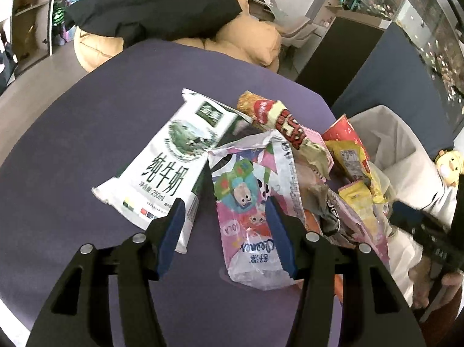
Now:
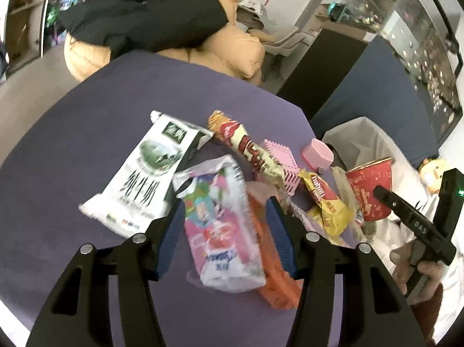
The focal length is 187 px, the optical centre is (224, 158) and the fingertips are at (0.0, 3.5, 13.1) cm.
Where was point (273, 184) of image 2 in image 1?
[309, 165]
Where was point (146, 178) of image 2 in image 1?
[174, 163]
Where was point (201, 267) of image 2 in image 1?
[230, 259]
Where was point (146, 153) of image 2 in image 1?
[175, 133]
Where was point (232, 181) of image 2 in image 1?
[281, 158]
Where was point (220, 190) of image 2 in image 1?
[267, 169]
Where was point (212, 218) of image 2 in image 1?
[255, 201]
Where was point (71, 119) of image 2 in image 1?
[84, 104]
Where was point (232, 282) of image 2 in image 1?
[267, 277]
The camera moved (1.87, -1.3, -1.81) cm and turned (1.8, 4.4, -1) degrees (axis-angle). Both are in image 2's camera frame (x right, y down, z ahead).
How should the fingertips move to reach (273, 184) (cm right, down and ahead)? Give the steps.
Match in image 1: (309, 165)
Lens distortion: too large to triangulate
Depth ≈ 18.6 cm
Right of the camera ≈ 5.0 cm
Down from the camera ≈ 2.7 cm
Offset = (right, down, depth) - fingertips = (5.0, 2.7, 18.6) - (0.0, 3.5, 13.1) = (5.0, -0.8, 5.5) cm
Is that point where the fingertips would close? no
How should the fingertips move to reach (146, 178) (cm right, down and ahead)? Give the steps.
Match in image 1: (174, 163)
Lens distortion: too large to triangulate
Depth ≈ 16.3 cm
Right of the camera ≈ -7.3 cm
Down from the camera ≈ 1.9 cm
Offset = (right, down, depth) - fingertips = (-7.3, 1.9, 16.3) - (0.0, 3.5, 13.1) = (-7.3, -1.6, 3.2) cm
Is that point where the fingertips would close? no
